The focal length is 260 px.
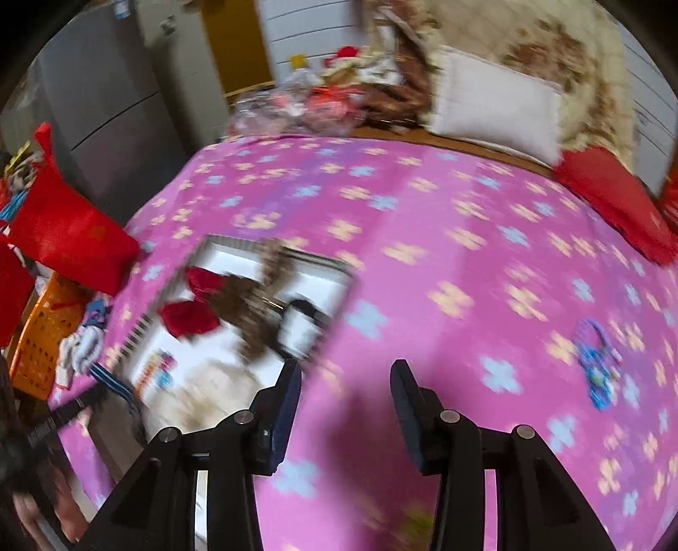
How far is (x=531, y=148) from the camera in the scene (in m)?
0.48

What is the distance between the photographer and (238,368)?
0.22m

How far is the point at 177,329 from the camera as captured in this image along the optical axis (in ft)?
0.81

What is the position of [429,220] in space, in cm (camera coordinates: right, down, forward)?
(12.3, -11.2, 34.0)

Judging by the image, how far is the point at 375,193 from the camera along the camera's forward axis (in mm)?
390

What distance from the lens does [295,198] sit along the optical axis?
0.41 m

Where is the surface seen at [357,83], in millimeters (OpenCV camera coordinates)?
(53, -702, 629)

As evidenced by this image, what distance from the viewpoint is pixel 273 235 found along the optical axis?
36.0 cm

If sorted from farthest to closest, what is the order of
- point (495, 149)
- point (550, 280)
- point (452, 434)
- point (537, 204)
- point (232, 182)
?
1. point (495, 149)
2. point (232, 182)
3. point (537, 204)
4. point (550, 280)
5. point (452, 434)

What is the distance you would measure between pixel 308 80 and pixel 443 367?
0.93 meters

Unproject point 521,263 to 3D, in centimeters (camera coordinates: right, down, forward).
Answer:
(23.4, -4.8, 27.9)

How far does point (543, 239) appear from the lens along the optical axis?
0.30 metres

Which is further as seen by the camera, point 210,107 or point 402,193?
point 210,107

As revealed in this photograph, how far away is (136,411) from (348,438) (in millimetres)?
237

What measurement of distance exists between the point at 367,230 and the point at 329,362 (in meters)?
0.19

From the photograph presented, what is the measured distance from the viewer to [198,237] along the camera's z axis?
394 millimetres

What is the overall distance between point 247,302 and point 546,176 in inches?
30.05

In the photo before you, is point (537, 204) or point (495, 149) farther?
point (495, 149)

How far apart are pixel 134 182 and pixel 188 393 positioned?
126.2 centimetres

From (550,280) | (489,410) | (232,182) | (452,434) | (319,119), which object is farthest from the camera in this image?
(319,119)

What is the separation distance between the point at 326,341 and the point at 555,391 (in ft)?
0.81

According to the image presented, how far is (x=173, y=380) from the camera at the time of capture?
247mm
